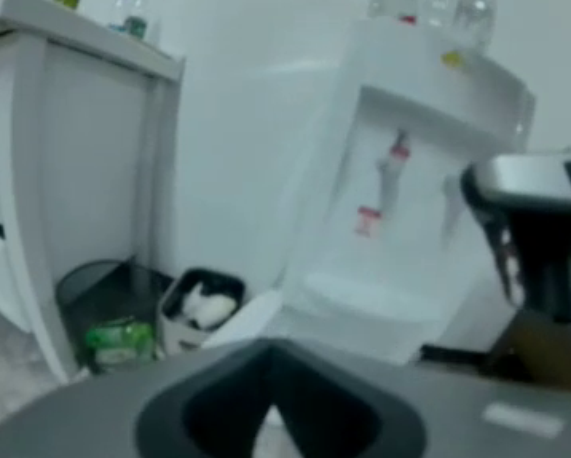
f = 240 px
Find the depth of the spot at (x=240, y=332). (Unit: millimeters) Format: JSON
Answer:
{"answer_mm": 294}
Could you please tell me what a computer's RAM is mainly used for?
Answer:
Temporarily holding data in use
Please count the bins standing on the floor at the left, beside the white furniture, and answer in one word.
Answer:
Two
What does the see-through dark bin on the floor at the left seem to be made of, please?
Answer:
Wire or mesh
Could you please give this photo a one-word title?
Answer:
Dispenser
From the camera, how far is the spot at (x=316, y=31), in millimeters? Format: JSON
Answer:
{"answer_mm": 497}
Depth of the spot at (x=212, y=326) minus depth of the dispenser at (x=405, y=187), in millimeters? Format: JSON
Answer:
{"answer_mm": 221}
